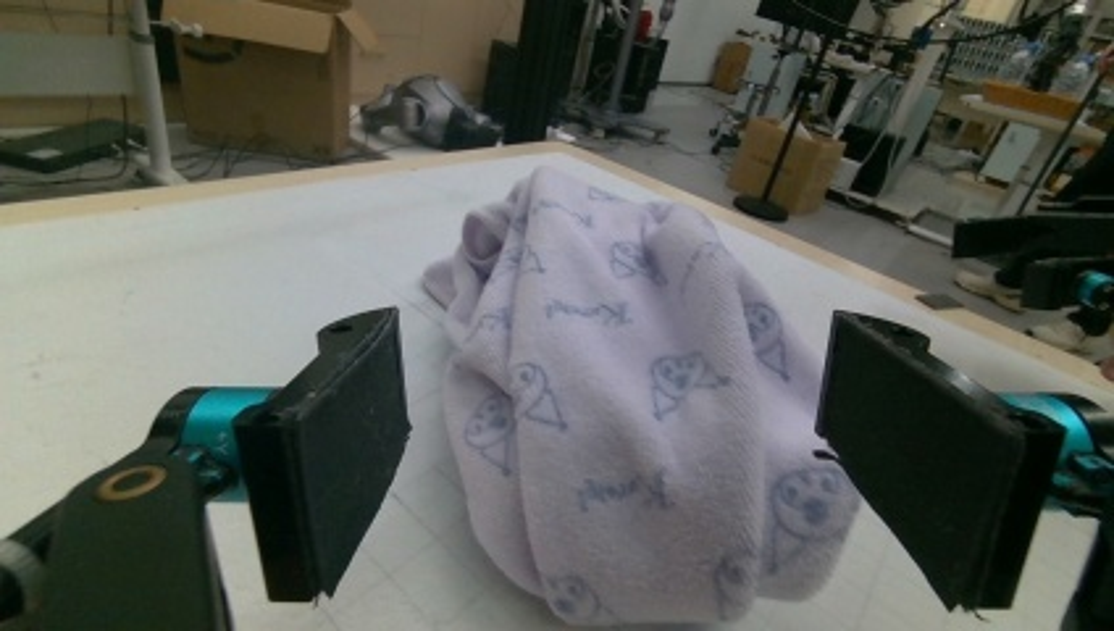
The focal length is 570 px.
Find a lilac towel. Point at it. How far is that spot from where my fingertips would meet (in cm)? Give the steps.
Where the fingertips would meet: at (606, 353), depth ≈ 11.4 cm
Lilac towel: at (660, 506), depth ≈ 14.2 cm
Ahead = object depth − fingertip depth = 14.2 − 11.4 = 2.8 cm
Right of the fingertips ≈ 1.6 cm
Down from the fingertips ≈ 4.0 cm
Distance = √(ahead² + right² + down²) = √(2.8² + 1.6² + 4.0²) = 5.1 cm
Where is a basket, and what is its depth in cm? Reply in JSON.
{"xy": [1007, 95], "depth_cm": 248.6}
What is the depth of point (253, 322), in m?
0.26
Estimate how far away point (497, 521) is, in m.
0.17
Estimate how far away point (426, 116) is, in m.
2.39
